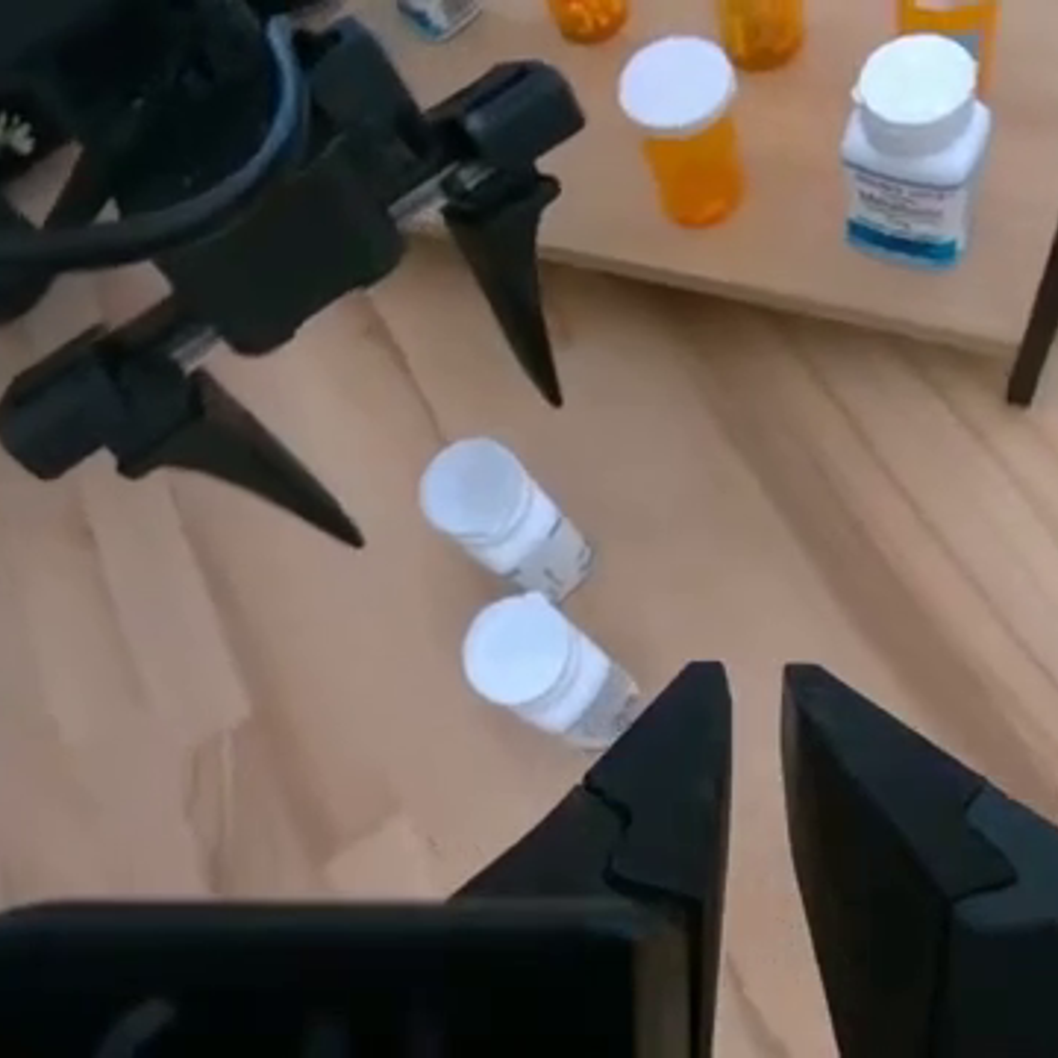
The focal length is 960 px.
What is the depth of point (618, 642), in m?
0.41
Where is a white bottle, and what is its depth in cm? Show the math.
Position in the image: (918, 136)
Edge pixels: (844, 133), (979, 162)
Apparent size = √((979 − 844)² + (162 − 133)²) = 138 px
Real size ≈ 4.9 cm
Depth = focal length × real size ÷ apparent size = 960 × 4.9 ÷ 138 = 34.1 cm
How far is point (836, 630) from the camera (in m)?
0.40
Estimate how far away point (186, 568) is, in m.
0.47
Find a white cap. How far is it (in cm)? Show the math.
Position in the image: (674, 77)
Edge pixels: (618, 86), (733, 86)
Apparent size = 733 − 618 = 115 px
Real size ≈ 4.5 cm
Depth = focal length × real size ÷ apparent size = 960 × 4.5 ÷ 115 = 37.6 cm
